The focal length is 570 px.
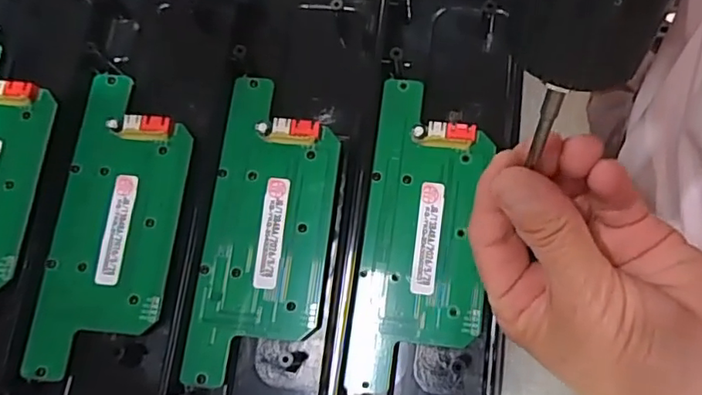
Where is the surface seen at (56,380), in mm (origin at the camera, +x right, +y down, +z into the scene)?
(-122, 77, 255)

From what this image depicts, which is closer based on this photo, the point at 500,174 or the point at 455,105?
the point at 500,174

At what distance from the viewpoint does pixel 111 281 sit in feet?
0.860

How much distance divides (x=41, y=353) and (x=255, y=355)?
9.0cm

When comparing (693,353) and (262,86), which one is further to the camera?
(262,86)

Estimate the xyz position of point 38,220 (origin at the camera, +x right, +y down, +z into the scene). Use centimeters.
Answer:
(-14.0, 1.0, 27.3)

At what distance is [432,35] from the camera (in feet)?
0.911

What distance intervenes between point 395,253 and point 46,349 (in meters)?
0.154

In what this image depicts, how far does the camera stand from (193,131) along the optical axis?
0.277m

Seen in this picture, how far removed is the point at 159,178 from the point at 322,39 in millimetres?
104

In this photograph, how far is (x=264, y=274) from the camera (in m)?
0.254

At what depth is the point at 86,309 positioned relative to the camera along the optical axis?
0.856 ft

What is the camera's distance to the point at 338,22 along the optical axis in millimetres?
289

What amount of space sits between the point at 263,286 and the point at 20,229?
116 millimetres

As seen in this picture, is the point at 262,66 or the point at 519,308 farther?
the point at 262,66

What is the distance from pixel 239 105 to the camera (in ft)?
0.902

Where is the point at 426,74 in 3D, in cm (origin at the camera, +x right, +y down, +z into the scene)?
(3.7, -6.0, 27.3)

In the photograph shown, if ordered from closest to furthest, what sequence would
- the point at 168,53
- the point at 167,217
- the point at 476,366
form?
the point at 476,366 → the point at 167,217 → the point at 168,53

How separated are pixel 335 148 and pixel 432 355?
0.102 m

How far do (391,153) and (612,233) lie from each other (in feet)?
0.342

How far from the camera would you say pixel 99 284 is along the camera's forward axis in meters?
0.262

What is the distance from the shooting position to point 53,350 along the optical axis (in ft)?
0.847

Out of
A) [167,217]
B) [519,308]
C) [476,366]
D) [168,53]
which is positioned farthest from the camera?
[168,53]
